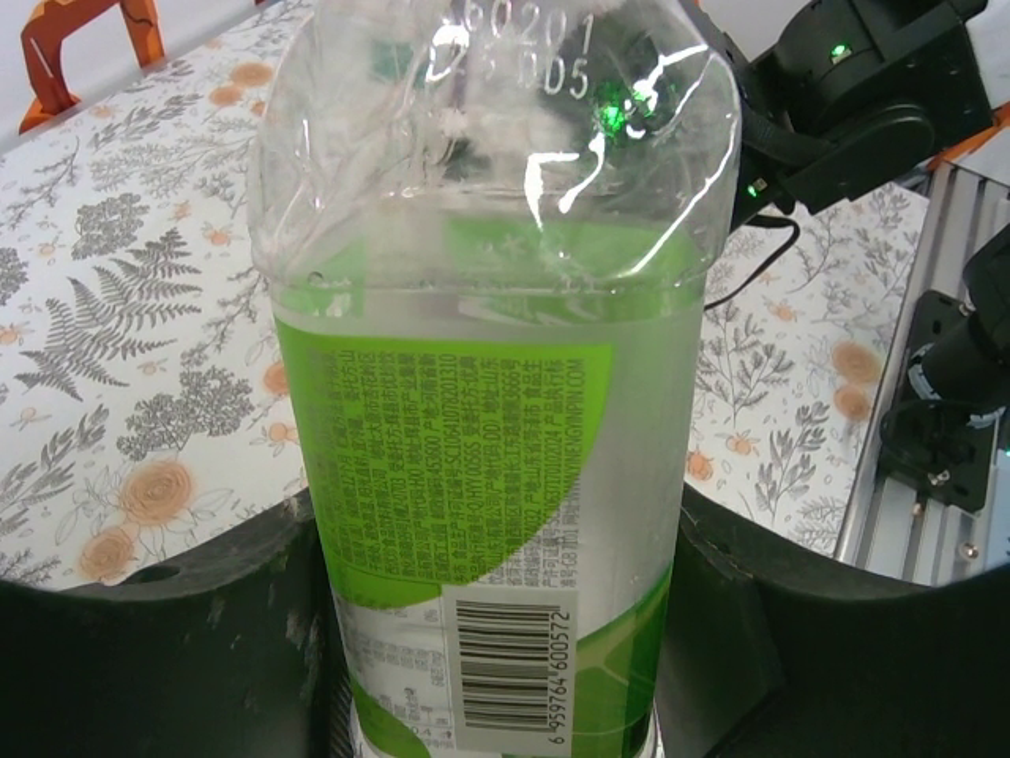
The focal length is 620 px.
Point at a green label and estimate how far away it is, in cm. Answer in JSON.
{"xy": [447, 449], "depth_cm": 7.7}
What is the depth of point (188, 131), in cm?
54.7
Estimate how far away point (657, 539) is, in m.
0.087
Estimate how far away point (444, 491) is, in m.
0.080
